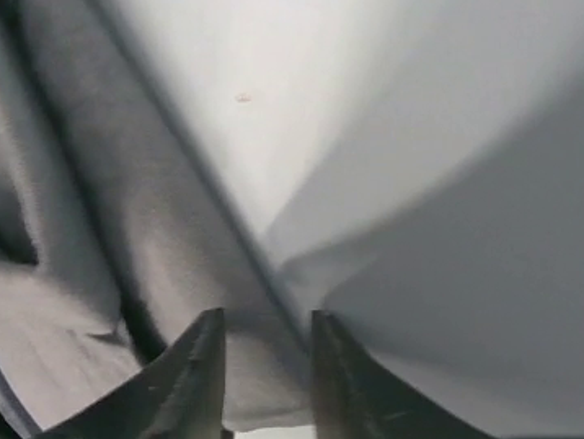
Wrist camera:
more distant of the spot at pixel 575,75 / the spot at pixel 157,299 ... The spot at pixel 157,299.
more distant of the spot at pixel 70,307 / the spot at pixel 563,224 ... The spot at pixel 70,307.
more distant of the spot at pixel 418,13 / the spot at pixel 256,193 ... The spot at pixel 256,193.
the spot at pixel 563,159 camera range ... 0.09 metres.
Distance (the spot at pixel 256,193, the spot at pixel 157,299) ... 0.05 metres.
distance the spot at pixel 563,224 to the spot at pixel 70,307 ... 0.13 metres.
